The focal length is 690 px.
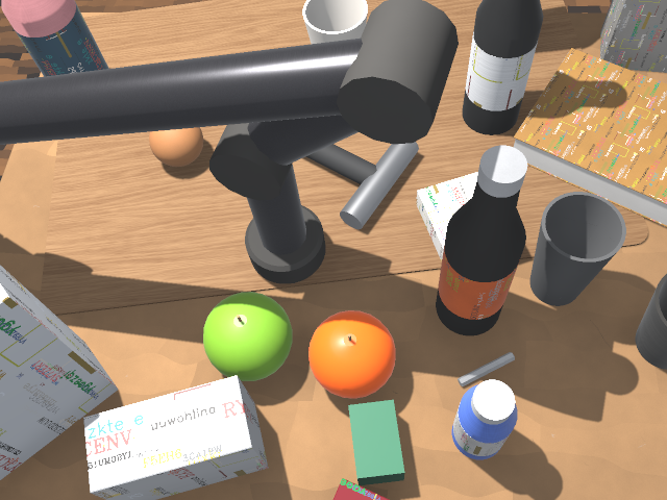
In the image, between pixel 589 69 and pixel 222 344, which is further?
pixel 589 69

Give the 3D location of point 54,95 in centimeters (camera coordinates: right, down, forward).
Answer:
(-18.7, -10.4, 45.9)

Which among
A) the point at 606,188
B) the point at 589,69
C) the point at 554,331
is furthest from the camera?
the point at 589,69

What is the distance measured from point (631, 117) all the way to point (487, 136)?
14.2 cm

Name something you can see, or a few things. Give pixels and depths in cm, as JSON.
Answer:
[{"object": "bottle", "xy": [485, 420], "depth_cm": 50.2}, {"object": "ball", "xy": [176, 146], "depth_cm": 70.4}, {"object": "book", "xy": [639, 143], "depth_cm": 68.0}]

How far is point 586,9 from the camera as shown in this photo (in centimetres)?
182.9

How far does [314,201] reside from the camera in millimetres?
715

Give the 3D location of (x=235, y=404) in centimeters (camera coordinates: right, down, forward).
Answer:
(-7.7, 12.1, 53.7)

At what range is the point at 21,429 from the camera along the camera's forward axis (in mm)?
570

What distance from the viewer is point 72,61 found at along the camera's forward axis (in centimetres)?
72.2

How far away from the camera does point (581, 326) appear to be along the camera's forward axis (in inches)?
24.94

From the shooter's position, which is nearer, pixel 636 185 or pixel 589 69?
pixel 636 185

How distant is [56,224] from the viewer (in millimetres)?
724

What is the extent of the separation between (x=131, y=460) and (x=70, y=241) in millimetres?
283

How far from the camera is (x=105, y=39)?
2.785ft

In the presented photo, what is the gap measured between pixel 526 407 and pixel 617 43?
1.334 feet

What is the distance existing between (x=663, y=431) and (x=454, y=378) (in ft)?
0.580

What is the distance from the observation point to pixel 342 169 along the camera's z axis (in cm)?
70.8
